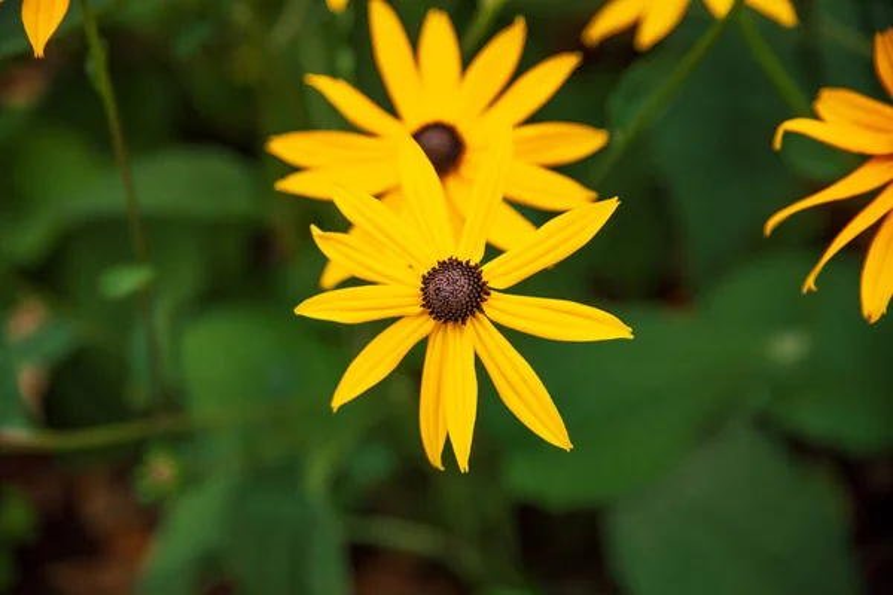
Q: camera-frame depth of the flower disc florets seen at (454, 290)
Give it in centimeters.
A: 33.1
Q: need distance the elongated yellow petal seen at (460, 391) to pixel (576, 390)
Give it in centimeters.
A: 15.0
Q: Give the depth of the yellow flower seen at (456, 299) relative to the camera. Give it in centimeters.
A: 33.0
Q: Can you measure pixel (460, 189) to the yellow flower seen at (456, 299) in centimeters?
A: 4.1
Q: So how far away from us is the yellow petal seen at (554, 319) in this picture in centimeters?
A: 32.5
